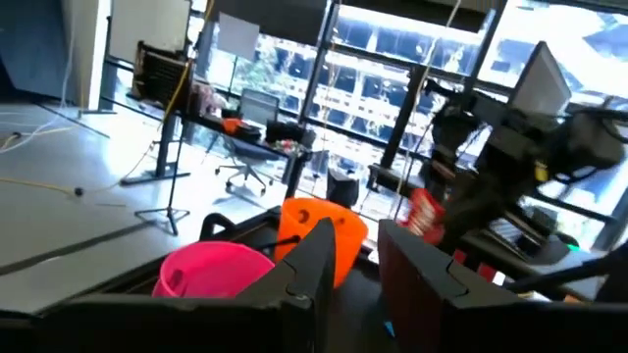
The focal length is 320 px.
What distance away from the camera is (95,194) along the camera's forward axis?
2.400m

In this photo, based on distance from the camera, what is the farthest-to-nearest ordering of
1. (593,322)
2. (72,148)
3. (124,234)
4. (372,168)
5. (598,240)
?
(72,148) → (598,240) → (124,234) → (372,168) → (593,322)

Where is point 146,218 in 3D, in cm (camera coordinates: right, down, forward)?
(-124.0, 28.2, 230.4)

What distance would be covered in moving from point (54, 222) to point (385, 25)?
10.465 ft

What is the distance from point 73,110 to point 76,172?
193.8cm

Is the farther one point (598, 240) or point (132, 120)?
point (132, 120)

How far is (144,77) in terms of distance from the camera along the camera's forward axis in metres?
2.343

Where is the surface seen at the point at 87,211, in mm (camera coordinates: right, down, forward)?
(-1578, 219, 2169)

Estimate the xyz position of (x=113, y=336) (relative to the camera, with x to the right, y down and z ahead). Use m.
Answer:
(-0.024, 0.019, 0.038)

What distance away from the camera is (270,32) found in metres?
3.460

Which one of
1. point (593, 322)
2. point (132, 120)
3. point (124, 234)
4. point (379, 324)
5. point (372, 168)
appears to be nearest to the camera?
point (593, 322)

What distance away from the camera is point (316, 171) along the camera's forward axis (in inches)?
147.22

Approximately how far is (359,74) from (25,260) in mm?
3040

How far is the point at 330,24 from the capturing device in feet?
10.920

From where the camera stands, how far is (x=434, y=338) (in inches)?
2.43

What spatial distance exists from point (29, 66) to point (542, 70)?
475.2 centimetres

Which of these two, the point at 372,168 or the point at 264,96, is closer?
the point at 372,168

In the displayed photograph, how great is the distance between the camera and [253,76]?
367.0cm

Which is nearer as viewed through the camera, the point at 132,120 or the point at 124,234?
the point at 124,234

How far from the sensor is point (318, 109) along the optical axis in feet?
11.772

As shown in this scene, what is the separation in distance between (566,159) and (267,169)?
11.619ft

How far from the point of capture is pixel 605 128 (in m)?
0.370

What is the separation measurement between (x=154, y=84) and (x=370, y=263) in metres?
2.231
